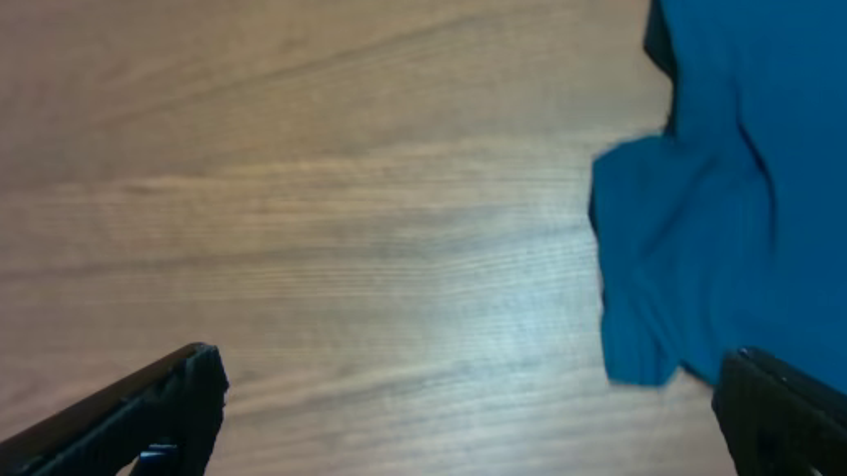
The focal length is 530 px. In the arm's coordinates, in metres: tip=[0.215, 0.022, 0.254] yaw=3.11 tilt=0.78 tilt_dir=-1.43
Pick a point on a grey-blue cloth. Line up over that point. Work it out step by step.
Grey-blue cloth: at (795, 216)
Where the gripper would land: (536, 368)
Gap right in the image ≈ 0.161 m
Gap up in the image ≈ 0.088 m
Image right, in the arm's axes = (cos(yaw), sin(yaw)) = (cos(3.11), sin(3.11)) = (-1.000, 0.032)
Image up, in the arm's axes = (-sin(yaw), cos(yaw)) = (-0.032, -1.000)
Move = gap right · image right + gap up · image up = 0.161 · (-1.000, 0.032) + 0.088 · (-0.032, -1.000) = (-0.164, -0.083) m
Target = tip + move = (0.215, 0.022) + (-0.164, -0.083) = (0.051, -0.061) m
Distance to move = √((-0.164)² + (-0.083)²) = 0.184 m
Already lined up (within 0.02 m)? 0.184 ≥ 0.02, so no
